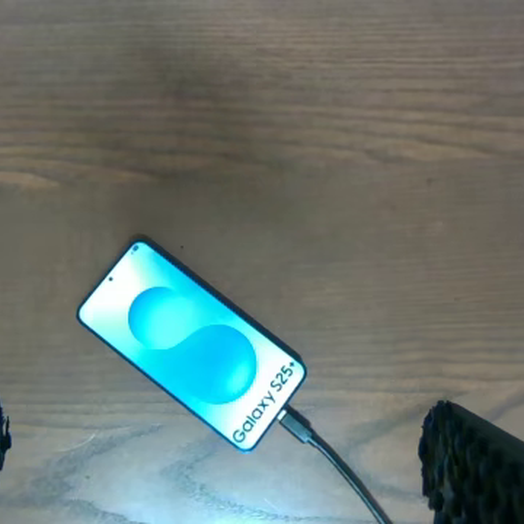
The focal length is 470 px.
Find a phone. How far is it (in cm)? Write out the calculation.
Position in the image: (182, 334)
Opposite edges: (106, 274), (280, 411)
Size in pixels = √((280 - 106)² + (411 - 274)²) = 221 px
Actual size ≈ 15.6 cm
Distance from the camera = focal length · actual size / size in pixels = 470 · 15.6 / 221 = 33.2 cm
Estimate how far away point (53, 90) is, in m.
0.37
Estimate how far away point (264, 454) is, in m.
0.33
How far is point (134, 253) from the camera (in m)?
0.34
